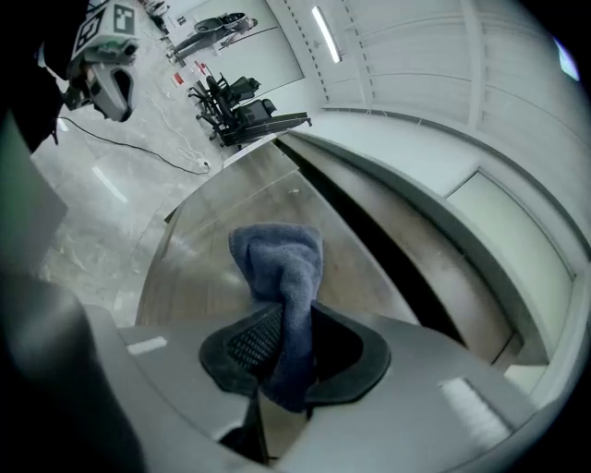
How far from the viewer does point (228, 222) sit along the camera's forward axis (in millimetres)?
242

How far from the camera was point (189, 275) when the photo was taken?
7.68 inches

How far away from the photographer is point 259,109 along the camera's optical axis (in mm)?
1829

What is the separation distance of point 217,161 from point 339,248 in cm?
200.5

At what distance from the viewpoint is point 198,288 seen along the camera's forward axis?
6.66 inches

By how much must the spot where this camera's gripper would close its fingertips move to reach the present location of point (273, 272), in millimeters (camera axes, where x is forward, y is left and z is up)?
(0, 13, 21)

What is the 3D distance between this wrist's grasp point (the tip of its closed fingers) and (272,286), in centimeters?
1.7

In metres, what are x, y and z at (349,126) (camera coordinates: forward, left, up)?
(1.731, -0.760, 1.619)

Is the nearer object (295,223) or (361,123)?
(295,223)

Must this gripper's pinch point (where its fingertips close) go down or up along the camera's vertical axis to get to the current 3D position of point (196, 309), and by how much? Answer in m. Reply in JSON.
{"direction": "down", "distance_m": 0.051}

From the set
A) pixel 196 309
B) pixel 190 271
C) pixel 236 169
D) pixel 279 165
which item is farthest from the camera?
pixel 236 169

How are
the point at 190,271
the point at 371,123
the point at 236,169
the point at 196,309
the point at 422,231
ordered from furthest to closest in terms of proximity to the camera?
the point at 371,123, the point at 236,169, the point at 190,271, the point at 196,309, the point at 422,231

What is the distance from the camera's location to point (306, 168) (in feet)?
0.830

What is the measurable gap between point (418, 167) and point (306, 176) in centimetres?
117.7

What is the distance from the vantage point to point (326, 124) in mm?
2124

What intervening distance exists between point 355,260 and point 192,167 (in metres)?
1.415

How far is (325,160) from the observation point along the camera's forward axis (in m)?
0.230

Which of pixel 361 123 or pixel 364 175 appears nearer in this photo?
pixel 364 175

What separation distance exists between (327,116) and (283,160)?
3.275 m

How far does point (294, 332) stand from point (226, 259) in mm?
142

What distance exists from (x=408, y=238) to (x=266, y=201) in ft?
0.676

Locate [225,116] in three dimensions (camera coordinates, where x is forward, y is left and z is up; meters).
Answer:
(1.459, 1.023, 1.615)

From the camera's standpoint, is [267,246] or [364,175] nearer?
[267,246]

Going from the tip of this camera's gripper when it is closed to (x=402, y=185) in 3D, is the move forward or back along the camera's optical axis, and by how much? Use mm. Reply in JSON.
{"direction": "forward", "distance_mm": 21}

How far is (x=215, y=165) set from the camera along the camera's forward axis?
4.690ft

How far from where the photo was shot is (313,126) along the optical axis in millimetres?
2308

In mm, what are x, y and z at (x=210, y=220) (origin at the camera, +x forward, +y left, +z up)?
(283, 203, 28)
